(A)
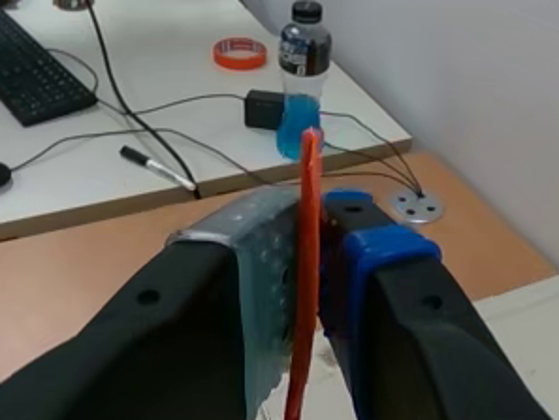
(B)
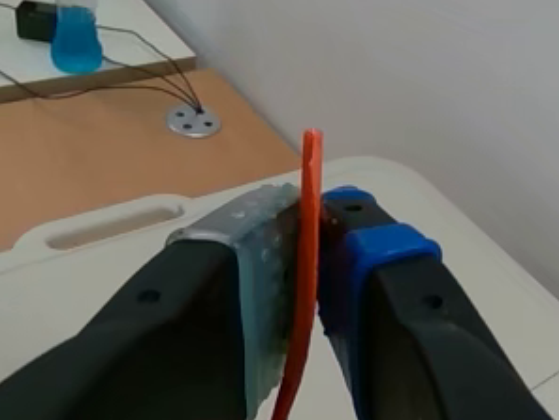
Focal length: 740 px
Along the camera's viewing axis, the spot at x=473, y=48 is 73.5 cm out.
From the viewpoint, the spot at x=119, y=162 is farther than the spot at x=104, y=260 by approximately 42.8 cm.
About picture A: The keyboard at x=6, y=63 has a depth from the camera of 122.8 cm.
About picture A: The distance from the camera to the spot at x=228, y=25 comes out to 141.6 cm.
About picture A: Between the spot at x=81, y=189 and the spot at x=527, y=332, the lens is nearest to the spot at x=527, y=332.
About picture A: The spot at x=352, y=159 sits 108.0 cm from the camera.
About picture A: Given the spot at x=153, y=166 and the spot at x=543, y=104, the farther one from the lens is the spot at x=153, y=166.
